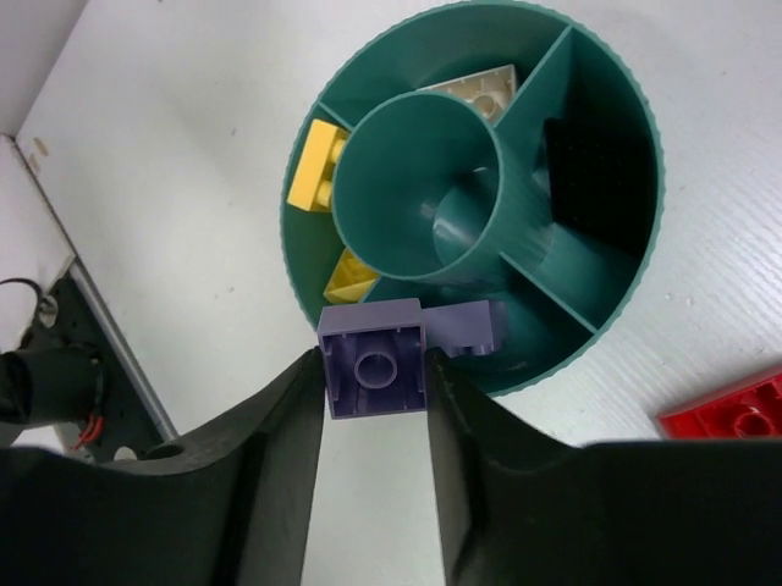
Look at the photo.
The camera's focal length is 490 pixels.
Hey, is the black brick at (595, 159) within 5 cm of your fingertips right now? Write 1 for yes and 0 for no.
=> 0
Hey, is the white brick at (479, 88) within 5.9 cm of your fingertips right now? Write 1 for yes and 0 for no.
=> 0
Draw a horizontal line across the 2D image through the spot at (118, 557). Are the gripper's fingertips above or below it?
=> above
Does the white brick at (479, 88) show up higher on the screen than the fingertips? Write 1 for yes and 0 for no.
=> 1
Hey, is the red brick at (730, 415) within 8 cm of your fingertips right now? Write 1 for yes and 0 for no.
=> 0
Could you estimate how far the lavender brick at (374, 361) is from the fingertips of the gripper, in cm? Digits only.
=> 0.2
